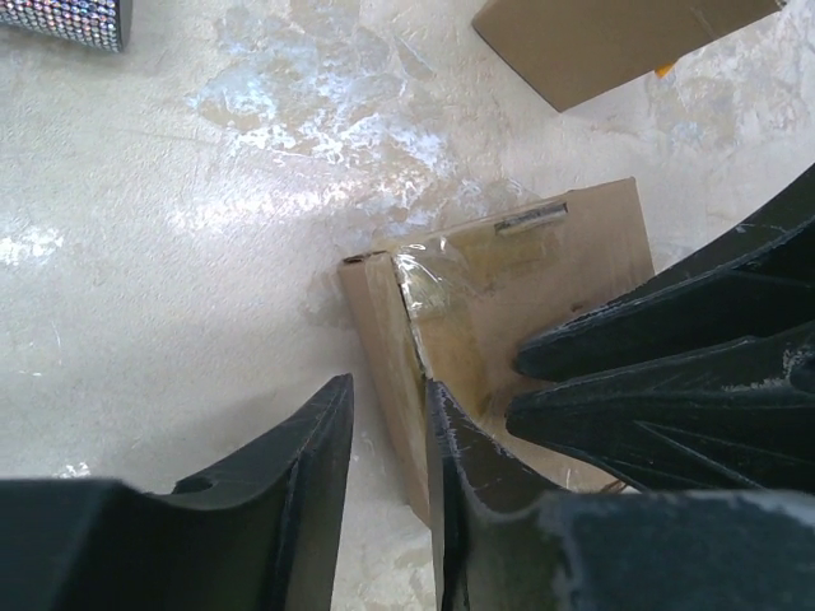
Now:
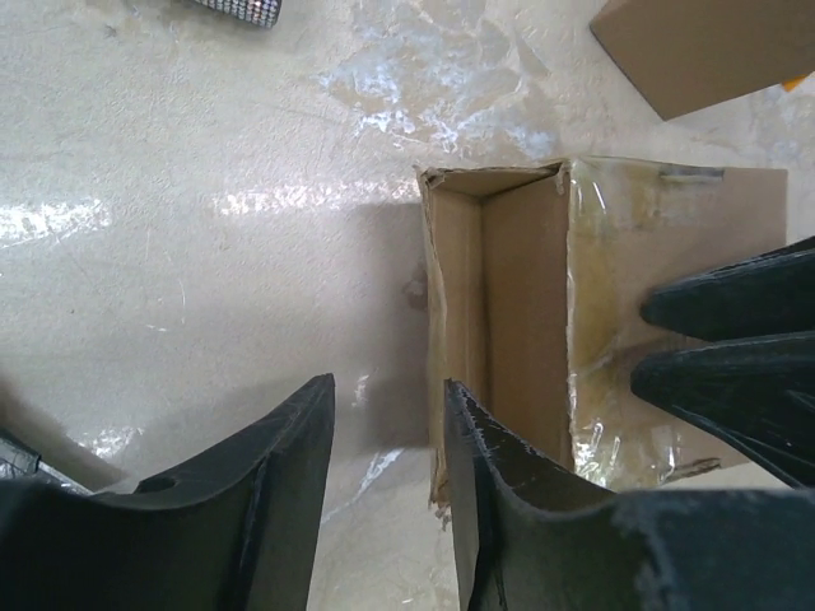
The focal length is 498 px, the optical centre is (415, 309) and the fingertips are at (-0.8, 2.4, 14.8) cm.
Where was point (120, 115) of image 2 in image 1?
out of view
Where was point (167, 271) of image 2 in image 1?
[36, 313]
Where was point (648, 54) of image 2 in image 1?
[531, 48]
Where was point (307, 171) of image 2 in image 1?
[182, 196]
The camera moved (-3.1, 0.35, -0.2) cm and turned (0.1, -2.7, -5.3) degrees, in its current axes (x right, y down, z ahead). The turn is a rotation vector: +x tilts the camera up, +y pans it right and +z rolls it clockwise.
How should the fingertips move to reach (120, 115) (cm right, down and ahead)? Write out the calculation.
Match in image 1: out of view, so can't triangulate
Depth ≈ 16.0 cm
Right of the camera = (x - centre x) × depth / focal length = (120 - 415) × 16.0 / 498 = -9.5 cm
Down from the camera = (y - centre y) × depth / focal length = (115 - 309) × 16.0 / 498 = -6.2 cm
Offset = (right, down, depth) - fingertips = (-9.5, -6.2, 16.0) - (-0.8, 2.4, 14.8) = (-8.7, -8.6, 1.2) cm
Is that point where the fingertips would close? no
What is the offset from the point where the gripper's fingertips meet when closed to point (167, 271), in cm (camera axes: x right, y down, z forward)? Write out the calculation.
Match in image 1: (36, 313)
Lens distortion: small
With the camera's turn undone = (36, 313) rotated by (-0.1, 2.7, 5.3) degrees = (73, 281)
Disparity in x = 73 - 167 = -94 px
Pixels from centre = 73 - 415 = -342 px
Depth = (focal length × move right - pixels from centre × move ahead) / disparity = (498 × (-3.1) - (-342) × (-0.2)) / (-94) = (-1543.8 - 68.4) / (-94) = -1612.2 / (-94) = 17.2 cm
Right of the camera = (x - centre x) × depth / focal length = (167 - 415) × 17.2 / 498 = -8.6 cm
Down from the camera = (y - centre y) × depth / focal length = (271 - 309) × 17.2 / 498 = -1.3 cm
Offset = (right, down, depth) - fingertips = (-8.6, -1.3, 17.2) - (-0.8, 2.4, 14.8) = (-7.8, -3.7, 2.4) cm
Is that point where the fingertips would close? no
